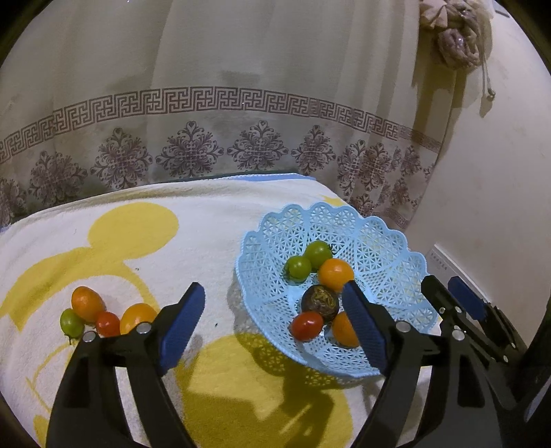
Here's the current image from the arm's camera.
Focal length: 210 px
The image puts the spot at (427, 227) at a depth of 79.4 centimetres.
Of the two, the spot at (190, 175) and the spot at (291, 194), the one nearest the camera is the spot at (291, 194).
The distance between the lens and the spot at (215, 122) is 38.1 centimetres.
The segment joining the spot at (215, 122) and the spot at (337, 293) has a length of 37.8 centimetres.
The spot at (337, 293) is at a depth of 21.2 centimetres.
